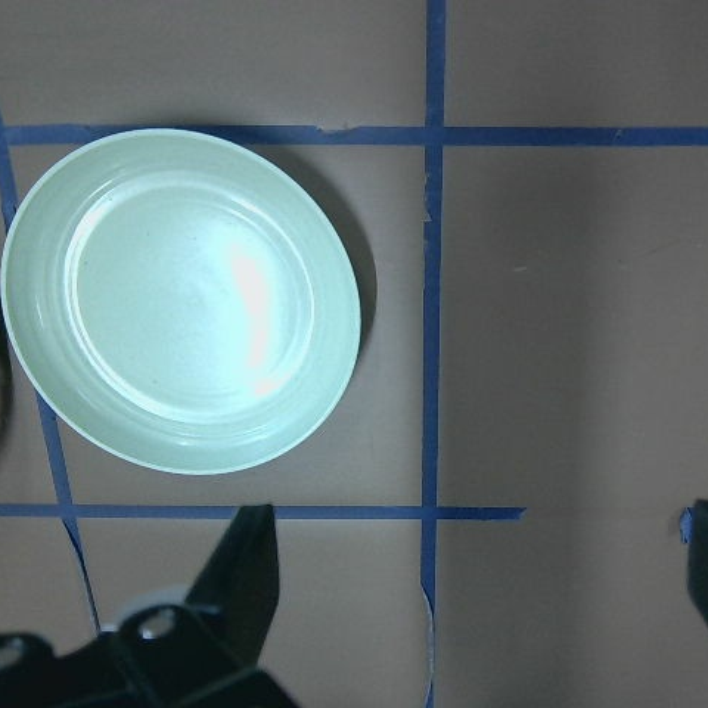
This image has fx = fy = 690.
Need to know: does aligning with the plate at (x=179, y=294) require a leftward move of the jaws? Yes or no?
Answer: Yes.
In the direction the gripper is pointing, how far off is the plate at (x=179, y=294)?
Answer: Looks like 0.243 m.
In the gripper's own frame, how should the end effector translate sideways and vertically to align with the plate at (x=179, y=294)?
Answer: Go 0.162 m left and 0.022 m up.
